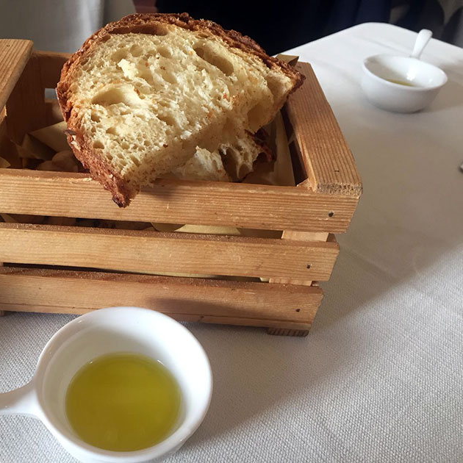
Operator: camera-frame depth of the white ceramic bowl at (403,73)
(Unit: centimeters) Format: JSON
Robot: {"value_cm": 56.9}
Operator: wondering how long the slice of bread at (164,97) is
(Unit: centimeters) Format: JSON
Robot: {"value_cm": 11.7}
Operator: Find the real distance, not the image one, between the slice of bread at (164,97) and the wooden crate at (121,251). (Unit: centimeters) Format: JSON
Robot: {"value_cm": 7.9}
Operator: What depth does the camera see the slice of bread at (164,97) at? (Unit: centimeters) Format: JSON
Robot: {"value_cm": 34.8}
